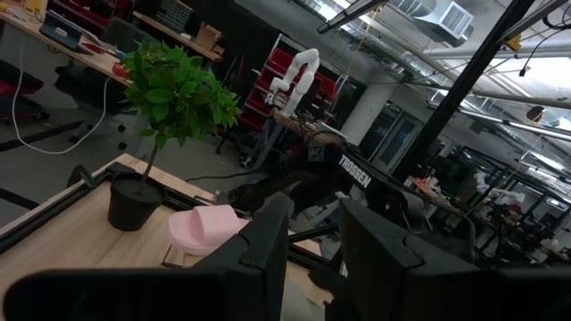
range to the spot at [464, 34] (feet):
12.2
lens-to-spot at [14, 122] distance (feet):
7.4
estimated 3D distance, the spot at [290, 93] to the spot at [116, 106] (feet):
5.1
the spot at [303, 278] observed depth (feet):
2.9
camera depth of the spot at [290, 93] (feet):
9.0
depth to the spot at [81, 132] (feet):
8.6
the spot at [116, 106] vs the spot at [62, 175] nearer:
spot at [62, 175]
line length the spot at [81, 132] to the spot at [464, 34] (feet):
14.9
